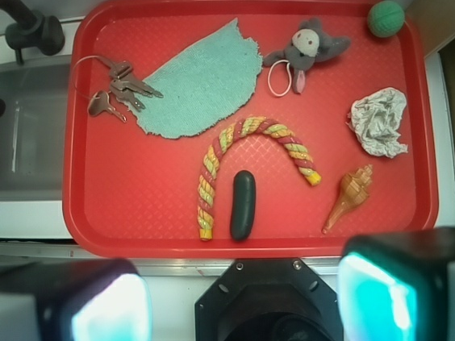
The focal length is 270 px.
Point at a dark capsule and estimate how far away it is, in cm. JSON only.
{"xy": [242, 203], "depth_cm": 28.6}
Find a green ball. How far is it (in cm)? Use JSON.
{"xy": [386, 18], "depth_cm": 29.7}
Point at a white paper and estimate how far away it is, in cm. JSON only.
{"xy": [380, 120], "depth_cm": 29.5}
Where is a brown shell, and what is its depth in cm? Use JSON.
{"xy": [348, 198], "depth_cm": 28.3}
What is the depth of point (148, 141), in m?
0.31
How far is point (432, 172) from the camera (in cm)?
29.7
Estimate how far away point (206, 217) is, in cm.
29.3
